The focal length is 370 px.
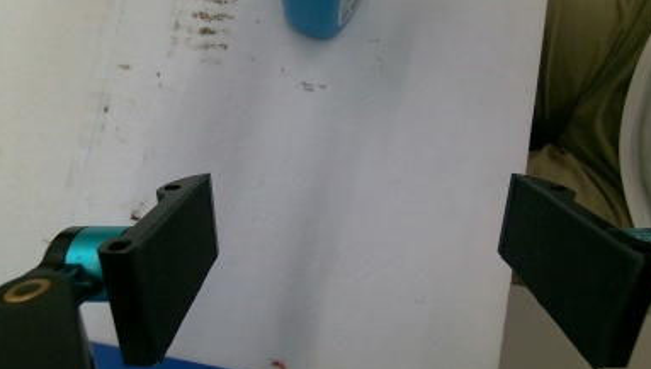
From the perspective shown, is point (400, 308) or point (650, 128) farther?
point (650, 128)

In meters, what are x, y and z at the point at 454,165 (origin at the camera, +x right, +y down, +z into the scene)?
(0.091, -0.013, 0.260)

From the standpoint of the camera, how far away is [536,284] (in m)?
0.090

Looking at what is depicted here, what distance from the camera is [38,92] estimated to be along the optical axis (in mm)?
248

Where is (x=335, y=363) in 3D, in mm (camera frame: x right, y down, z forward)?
(7, 118, 243)

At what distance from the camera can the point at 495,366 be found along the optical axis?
249 mm

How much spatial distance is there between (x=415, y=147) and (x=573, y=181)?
24.8cm

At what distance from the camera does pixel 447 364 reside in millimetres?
247

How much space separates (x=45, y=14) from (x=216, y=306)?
9.13 inches

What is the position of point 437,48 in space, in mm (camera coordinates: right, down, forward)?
(81, -99, 267)

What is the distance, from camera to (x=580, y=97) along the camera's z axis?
1.403 feet

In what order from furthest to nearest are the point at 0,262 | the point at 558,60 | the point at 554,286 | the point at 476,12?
the point at 558,60
the point at 476,12
the point at 0,262
the point at 554,286

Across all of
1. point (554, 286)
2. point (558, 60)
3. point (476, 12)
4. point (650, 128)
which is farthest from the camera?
point (558, 60)

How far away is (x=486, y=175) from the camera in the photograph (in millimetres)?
261

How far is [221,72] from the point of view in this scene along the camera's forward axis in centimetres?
25.6

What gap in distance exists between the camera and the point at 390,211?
254 mm

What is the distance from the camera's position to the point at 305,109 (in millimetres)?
257

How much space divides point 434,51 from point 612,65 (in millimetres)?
277

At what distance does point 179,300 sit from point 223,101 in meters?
0.194

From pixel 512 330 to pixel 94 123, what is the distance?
0.814 metres

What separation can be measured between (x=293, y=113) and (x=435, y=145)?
10.3cm
